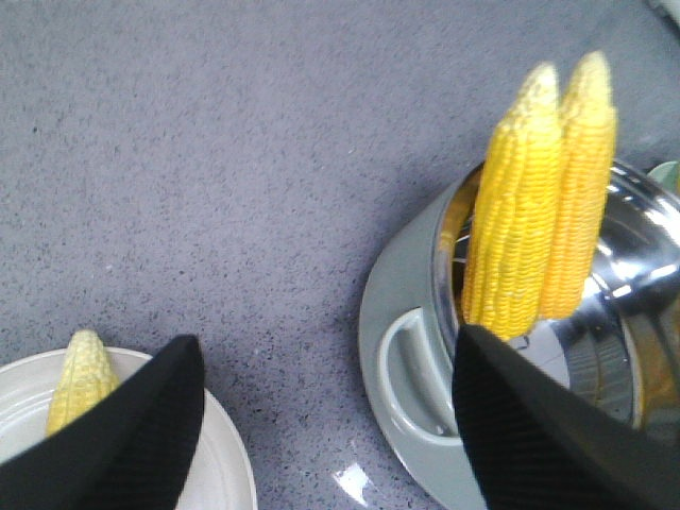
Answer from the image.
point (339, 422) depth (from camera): 0.364 m
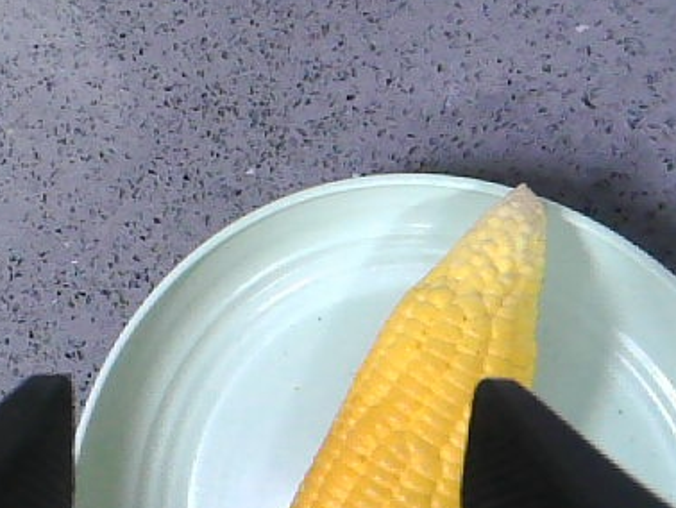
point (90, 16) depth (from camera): 0.314 m
